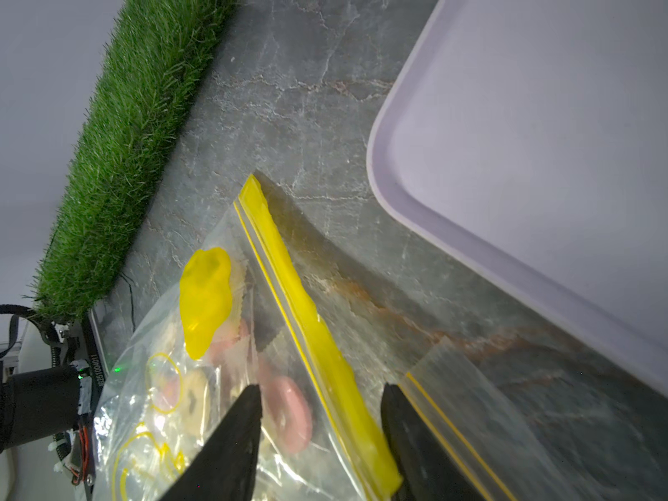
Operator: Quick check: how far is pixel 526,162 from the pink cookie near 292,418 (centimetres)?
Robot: around 13.2 centimeters
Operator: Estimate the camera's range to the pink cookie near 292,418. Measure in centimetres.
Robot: around 12.1 centimeters
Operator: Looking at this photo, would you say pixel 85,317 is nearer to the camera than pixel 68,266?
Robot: no
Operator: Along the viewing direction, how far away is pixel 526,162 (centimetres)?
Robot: around 10.7 centimeters
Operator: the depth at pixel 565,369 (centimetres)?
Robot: around 9.9 centimeters
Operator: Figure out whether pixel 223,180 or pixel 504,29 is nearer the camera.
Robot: pixel 504,29
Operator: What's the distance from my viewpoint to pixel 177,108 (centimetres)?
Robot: around 23.9 centimeters
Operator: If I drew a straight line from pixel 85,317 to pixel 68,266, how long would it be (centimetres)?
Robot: around 12.0 centimeters
